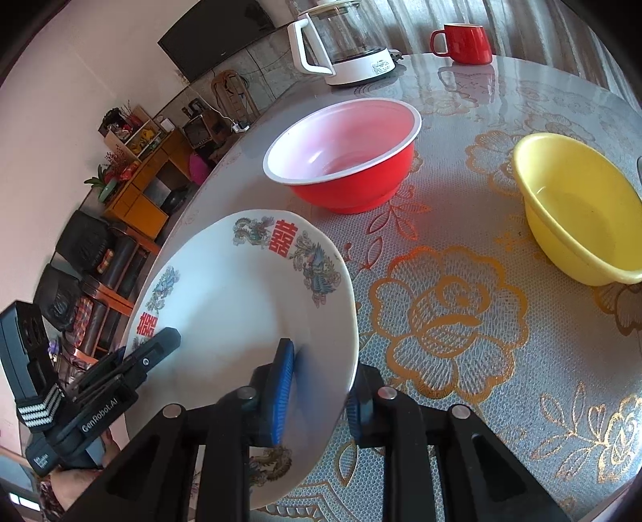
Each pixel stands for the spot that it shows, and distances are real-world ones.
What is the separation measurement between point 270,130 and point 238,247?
11.08 inches

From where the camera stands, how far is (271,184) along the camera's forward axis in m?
0.254

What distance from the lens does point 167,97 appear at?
5.383 ft

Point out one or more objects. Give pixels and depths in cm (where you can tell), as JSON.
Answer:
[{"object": "yellow bowl", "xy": [582, 209]}, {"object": "glass kettle", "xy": [341, 44]}, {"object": "red mug", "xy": [466, 44]}, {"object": "red bowl", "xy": [345, 157], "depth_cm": 21.0}]

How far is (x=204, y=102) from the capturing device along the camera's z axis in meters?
1.660

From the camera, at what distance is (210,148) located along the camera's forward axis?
1.979 metres

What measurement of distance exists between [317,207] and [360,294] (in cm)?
9.2

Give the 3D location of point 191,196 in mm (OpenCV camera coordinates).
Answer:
(-1341, -910, 2324)

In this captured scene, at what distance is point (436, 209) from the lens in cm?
15.3

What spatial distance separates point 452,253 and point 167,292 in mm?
222

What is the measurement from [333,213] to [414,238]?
2.74 inches

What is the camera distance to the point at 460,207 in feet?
0.477

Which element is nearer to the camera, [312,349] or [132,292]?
[312,349]

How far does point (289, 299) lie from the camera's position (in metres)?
0.149

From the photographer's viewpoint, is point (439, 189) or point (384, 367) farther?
point (439, 189)

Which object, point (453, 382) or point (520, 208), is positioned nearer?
point (453, 382)

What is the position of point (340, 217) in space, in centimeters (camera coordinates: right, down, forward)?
(2.0, -4.8, 18.6)

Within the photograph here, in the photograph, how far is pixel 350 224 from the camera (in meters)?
0.179
